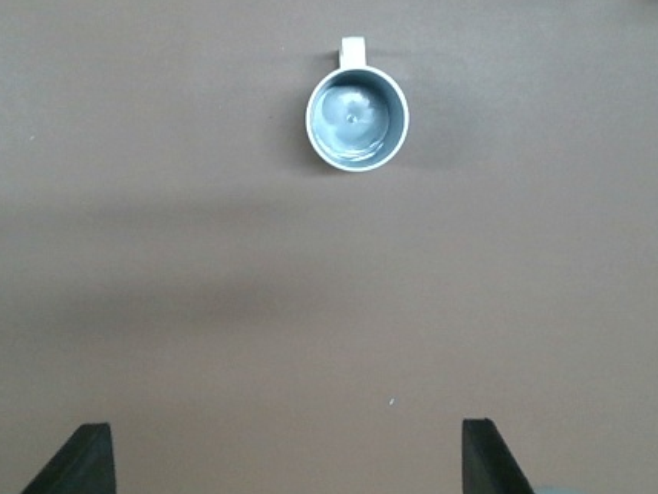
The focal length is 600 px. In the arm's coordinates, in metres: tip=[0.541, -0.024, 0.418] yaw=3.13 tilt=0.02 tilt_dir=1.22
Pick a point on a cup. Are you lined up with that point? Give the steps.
Cup: pixel (358, 115)
Going straight down, the gripper lands at: (317, 215)
Offset right in the image ≈ 0.040 m
Offset up in the image ≈ 0.096 m
Image right, in the arm's axes = (cos(yaw), sin(yaw)) = (cos(3.13), sin(3.13)) = (-1.000, 0.012)
Image up, in the arm's axes = (-sin(yaw), cos(yaw)) = (-0.012, -1.000)
Move = offset right × image right + offset up × image up = 0.040 × (-1.000, 0.012) + 0.096 × (-0.012, -1.000) = (-0.041, -0.096) m
Target = tip + move = (0.541, -0.024) + (-0.041, -0.096) = (0.500, -0.120) m
Length of the move = √((-0.041)² + (-0.096)²) = 0.104 m
Lined up (within 0.02 m)? 0.104 ≥ 0.02, so no
